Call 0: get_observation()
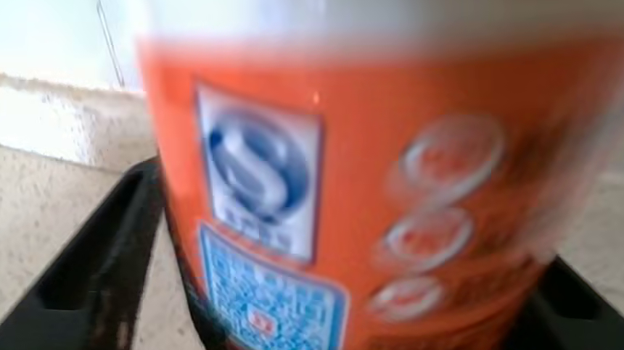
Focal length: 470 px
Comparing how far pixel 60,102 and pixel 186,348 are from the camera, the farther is pixel 60,102.
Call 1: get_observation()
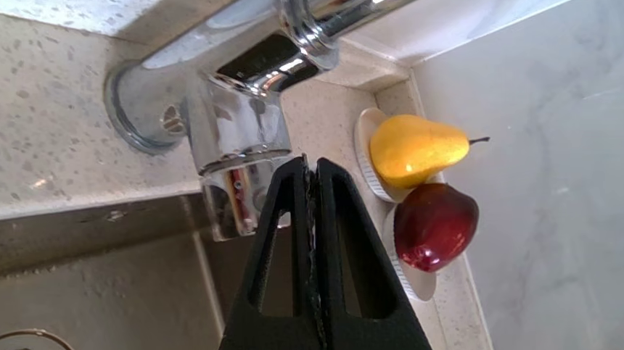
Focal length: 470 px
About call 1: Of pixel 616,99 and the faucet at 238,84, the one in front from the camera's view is the faucet at 238,84.
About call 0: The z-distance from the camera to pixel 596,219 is 19 cm.
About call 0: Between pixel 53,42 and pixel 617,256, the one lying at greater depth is pixel 53,42.
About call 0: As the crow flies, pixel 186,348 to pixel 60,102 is 15 cm.
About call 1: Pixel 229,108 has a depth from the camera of 21 cm.
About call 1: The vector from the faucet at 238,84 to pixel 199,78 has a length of 2 cm.
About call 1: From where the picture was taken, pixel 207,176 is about 21 cm away.
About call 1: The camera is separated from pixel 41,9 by 20 cm.
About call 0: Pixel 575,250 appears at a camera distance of 20 cm.
